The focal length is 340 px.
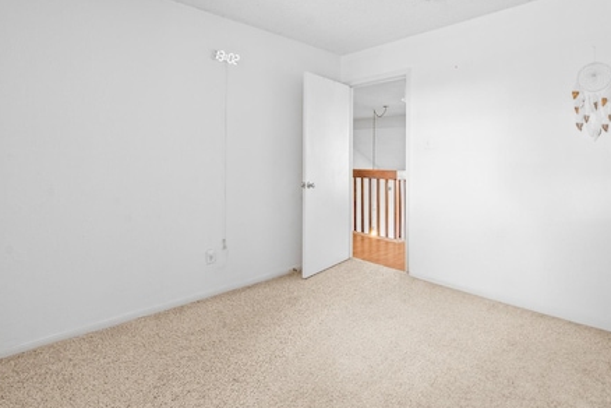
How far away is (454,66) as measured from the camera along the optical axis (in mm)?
2877

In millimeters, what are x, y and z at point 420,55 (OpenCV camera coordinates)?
(1157, -1487, 3114)

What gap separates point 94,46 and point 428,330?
3044 millimetres

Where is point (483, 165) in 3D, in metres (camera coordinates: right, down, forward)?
(1.57, -0.34, 2.78)

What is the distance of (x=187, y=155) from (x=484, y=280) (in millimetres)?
2752

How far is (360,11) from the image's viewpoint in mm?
2675

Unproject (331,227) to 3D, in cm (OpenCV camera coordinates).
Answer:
(31, 23, 375)

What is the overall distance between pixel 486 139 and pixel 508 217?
69 centimetres

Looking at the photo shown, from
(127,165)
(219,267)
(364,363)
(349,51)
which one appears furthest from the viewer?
(349,51)

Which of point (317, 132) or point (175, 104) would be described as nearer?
point (175, 104)

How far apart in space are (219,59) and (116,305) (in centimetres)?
206

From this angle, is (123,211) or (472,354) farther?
(123,211)

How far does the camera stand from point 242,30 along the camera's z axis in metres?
3.04

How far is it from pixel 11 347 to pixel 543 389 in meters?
3.05

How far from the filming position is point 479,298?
9.46 ft

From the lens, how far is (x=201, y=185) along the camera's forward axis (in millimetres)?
2974

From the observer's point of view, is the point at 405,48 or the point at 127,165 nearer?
the point at 127,165

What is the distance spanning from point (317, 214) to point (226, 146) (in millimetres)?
1151

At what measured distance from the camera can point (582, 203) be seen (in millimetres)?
2262

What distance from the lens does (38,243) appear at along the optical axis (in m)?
2.35

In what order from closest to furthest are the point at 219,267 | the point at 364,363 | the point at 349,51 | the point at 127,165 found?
the point at 364,363, the point at 127,165, the point at 219,267, the point at 349,51

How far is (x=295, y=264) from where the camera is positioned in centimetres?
373

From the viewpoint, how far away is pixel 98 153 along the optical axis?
2.48m
